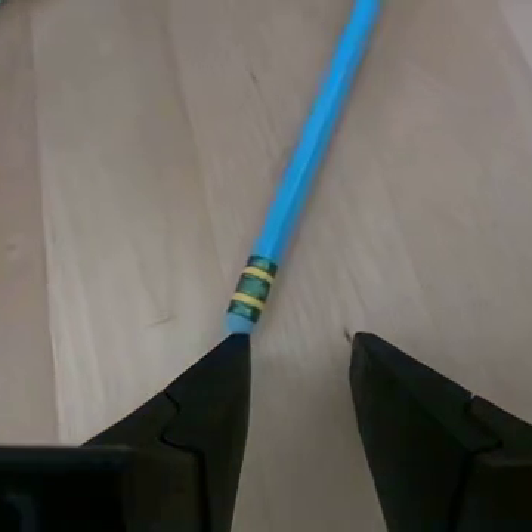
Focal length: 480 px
Prompt: How far to go forward till I'm level with the pencil at (x=302, y=163)? (in mm)
Response: The pencil at (x=302, y=163): 31 mm.

